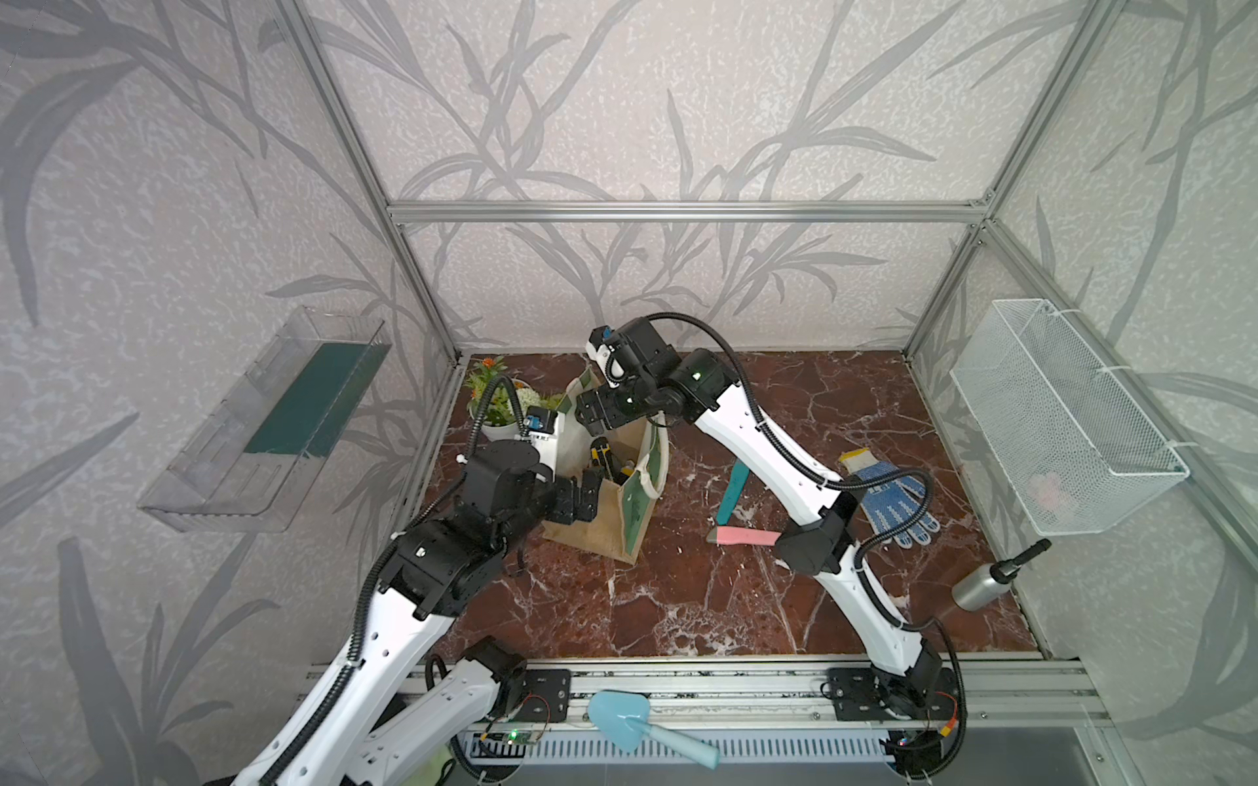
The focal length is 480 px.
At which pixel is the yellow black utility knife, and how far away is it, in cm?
(601, 449), 99.0 cm
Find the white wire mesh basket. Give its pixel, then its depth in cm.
(1101, 465), 60.4 cm
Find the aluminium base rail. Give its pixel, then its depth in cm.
(527, 693), 74.6 cm
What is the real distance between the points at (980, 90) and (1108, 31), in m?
0.162
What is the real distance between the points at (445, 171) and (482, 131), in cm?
11.8
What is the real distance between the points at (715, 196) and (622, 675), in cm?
88.7
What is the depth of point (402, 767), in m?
0.503
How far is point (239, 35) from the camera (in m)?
0.653
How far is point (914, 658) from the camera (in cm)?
64.7
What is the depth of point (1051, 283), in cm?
82.8
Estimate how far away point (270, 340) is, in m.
0.703
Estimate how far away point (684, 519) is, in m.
0.942
